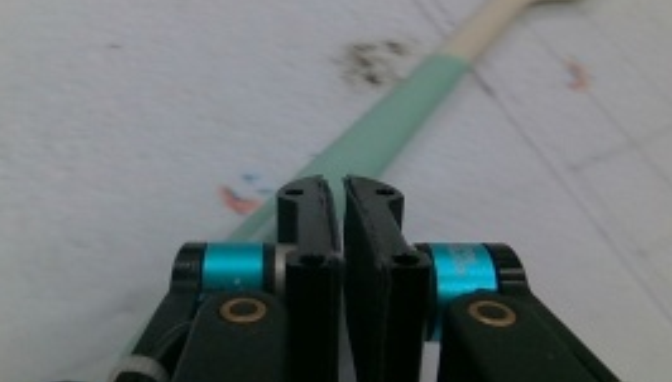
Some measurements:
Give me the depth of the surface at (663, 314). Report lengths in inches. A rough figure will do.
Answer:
5 in
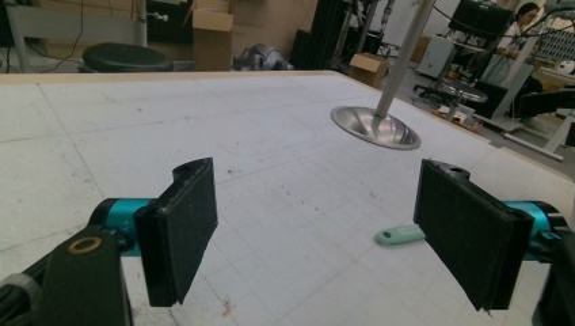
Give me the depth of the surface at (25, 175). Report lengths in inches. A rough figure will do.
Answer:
9 in
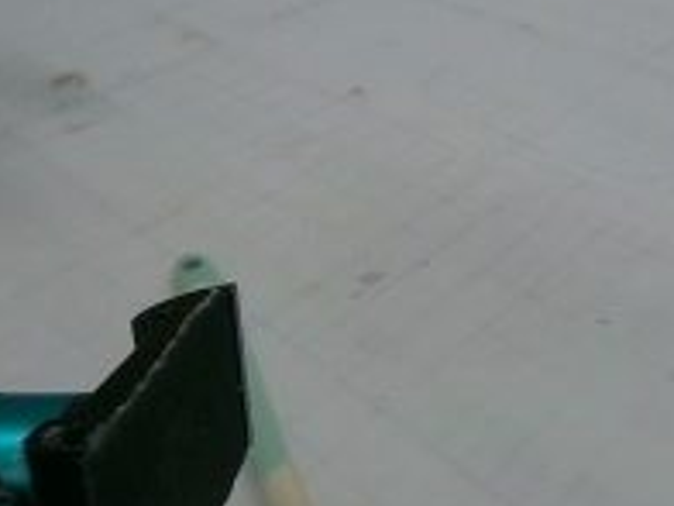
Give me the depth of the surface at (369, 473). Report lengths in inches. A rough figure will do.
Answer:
8 in
